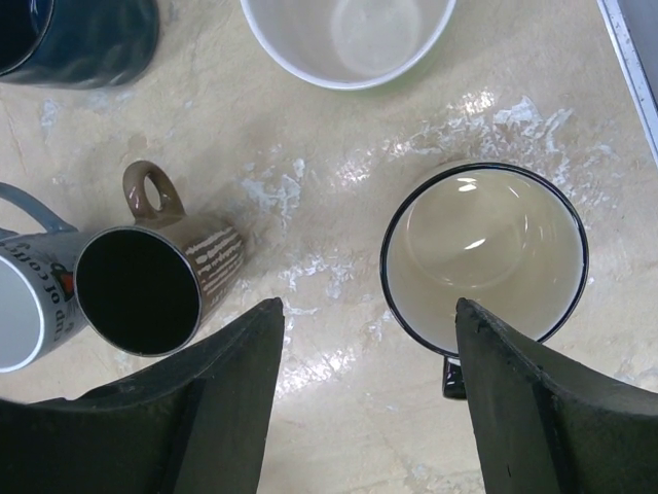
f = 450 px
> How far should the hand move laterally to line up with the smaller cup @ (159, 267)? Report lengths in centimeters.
Left 11.1 cm
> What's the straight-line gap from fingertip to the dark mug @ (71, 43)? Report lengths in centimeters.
~19.1 cm
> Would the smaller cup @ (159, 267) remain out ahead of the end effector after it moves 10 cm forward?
No
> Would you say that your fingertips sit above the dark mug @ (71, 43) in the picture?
No
